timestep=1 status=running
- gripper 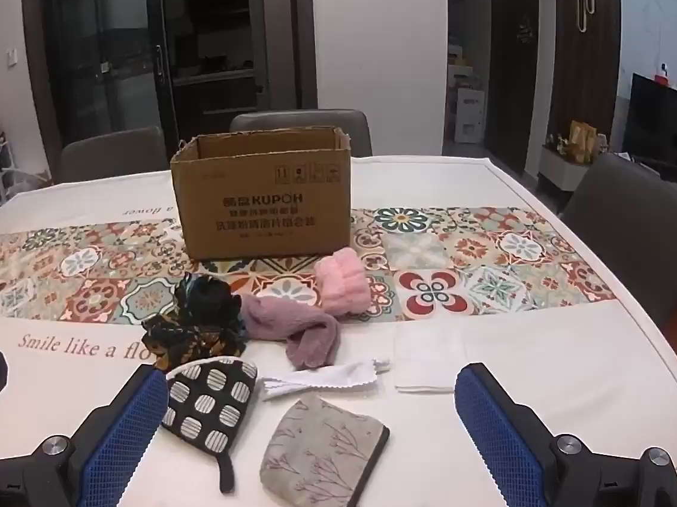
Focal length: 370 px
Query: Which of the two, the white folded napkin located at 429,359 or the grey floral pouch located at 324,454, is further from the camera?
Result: The white folded napkin
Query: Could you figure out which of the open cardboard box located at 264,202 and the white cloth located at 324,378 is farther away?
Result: The open cardboard box
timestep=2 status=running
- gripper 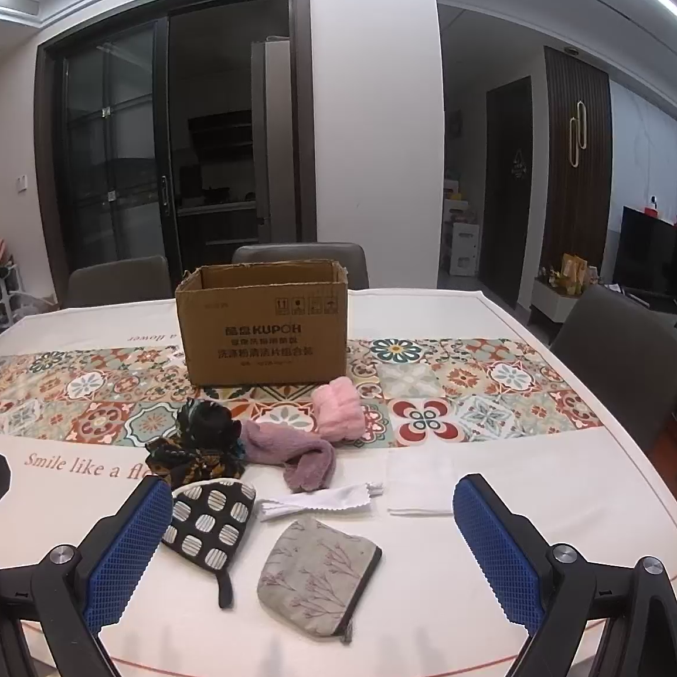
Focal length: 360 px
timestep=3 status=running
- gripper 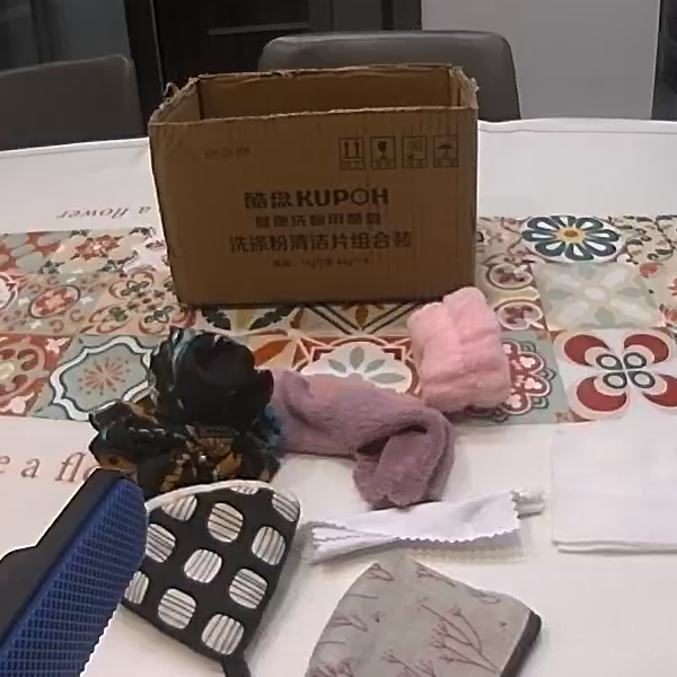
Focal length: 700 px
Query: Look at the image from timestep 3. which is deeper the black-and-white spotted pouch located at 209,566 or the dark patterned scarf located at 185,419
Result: The dark patterned scarf
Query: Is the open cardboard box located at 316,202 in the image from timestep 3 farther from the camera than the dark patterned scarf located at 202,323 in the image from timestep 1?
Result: Yes
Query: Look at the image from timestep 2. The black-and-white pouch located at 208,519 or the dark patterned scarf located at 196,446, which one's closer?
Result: The black-and-white pouch
